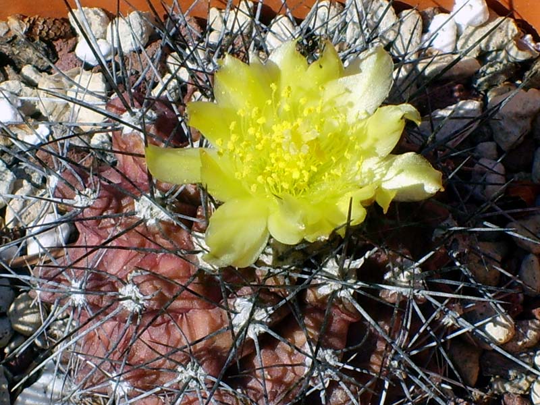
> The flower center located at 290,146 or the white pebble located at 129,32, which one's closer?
the flower center
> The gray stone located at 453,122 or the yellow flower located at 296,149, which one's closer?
the yellow flower
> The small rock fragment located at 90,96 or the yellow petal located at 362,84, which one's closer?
the yellow petal
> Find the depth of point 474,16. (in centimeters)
22.9 centimeters
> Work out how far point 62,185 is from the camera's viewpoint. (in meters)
0.189 meters
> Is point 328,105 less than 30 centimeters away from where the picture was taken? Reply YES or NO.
YES
